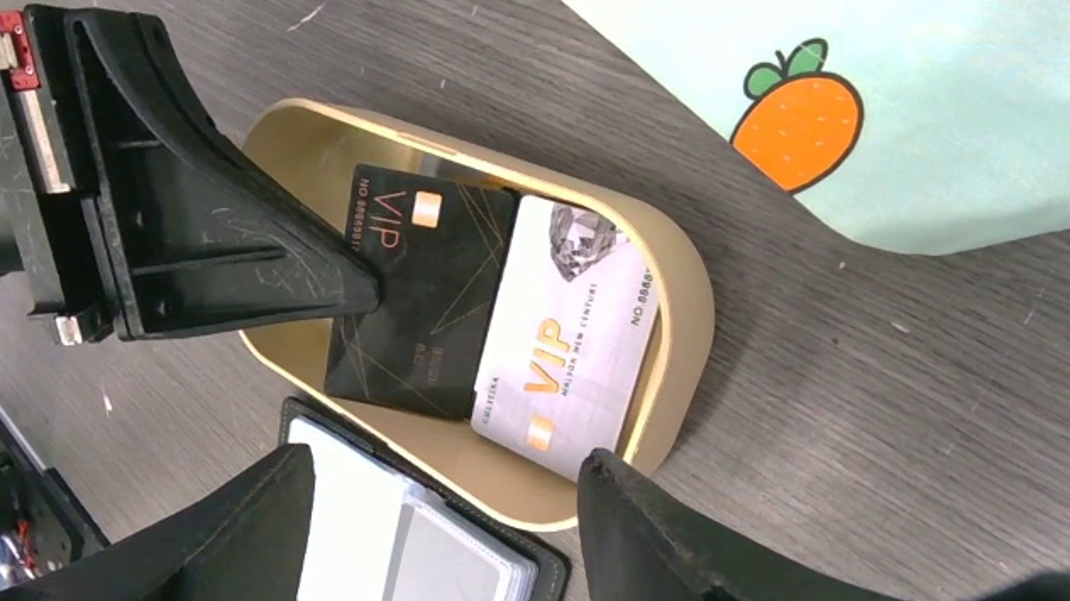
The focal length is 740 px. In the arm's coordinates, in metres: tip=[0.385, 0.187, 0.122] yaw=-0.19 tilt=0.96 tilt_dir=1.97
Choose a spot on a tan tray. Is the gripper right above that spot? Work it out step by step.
Tan tray: pixel (312, 139)
Where the gripper would land: (637, 400)
Gap right in the picture ≈ -0.130 m
Gap up in the picture ≈ 0.090 m
Picture right, in the arm's axes = (cos(yaw), sin(yaw)) = (cos(-0.19), sin(-0.19)) = (0.982, -0.189)
Picture up, in the arm's axes = (-sin(yaw), cos(yaw)) = (0.189, 0.982)
Move = gap right × picture right + gap up × picture up = -0.130 × (0.982, -0.189) + 0.090 × (0.189, 0.982) = (-0.111, 0.113) m
Target = tip + move = (0.385, 0.187) + (-0.111, 0.113) = (0.274, 0.300) m
Length of the move = √((-0.111)² + 0.113²) = 0.158 m
Lined up (within 0.02 m)? 0.158 ≥ 0.02, so no
